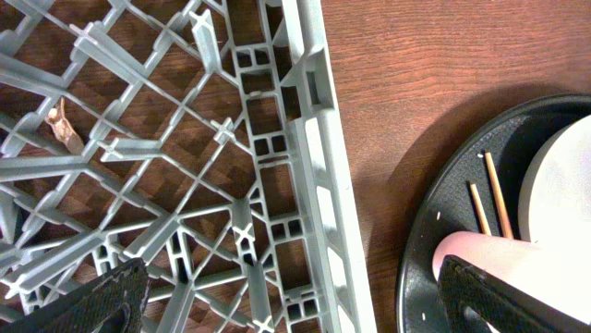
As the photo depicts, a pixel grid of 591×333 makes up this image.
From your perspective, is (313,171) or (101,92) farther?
(101,92)

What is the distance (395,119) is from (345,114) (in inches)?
1.85

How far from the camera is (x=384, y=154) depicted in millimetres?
267

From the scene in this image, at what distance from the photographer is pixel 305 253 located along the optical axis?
253mm

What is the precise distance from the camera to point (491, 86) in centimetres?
28.4

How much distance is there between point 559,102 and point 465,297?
11.51 inches

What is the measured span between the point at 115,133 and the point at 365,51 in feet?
0.69

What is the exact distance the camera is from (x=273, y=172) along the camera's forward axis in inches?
9.69

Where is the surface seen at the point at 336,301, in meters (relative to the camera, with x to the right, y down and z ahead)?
(0.027, 0.089, 0.199)

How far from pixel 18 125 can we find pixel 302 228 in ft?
0.68

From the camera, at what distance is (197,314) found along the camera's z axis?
0.24 m

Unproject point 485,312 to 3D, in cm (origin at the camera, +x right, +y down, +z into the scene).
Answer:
(4.7, 3.6, 7.4)

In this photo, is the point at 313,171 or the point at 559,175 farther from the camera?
the point at 559,175

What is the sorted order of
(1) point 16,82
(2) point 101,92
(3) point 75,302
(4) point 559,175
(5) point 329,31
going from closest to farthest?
(3) point 75,302 → (1) point 16,82 → (2) point 101,92 → (5) point 329,31 → (4) point 559,175

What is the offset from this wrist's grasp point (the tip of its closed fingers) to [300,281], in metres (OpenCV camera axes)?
(0.005, 0.063, 0.158)

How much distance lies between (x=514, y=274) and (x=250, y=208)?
7.17 inches

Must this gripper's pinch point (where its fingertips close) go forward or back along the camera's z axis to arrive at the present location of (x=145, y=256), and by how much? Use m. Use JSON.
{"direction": "forward", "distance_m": 0.053}

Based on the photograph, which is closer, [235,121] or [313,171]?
[313,171]

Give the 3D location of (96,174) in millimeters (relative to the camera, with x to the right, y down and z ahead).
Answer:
(-140, 5, 209)

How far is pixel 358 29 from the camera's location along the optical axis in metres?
0.26

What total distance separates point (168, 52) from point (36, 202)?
5.57 inches

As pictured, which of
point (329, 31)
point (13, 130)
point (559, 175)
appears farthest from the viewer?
point (559, 175)

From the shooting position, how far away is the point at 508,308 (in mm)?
65

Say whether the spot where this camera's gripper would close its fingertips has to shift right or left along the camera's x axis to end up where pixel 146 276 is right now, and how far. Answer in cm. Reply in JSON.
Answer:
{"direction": "left", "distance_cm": 4.8}

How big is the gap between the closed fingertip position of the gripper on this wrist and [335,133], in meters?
0.08

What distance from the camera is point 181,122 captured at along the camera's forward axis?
0.23 meters

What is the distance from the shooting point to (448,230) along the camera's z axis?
0.28m
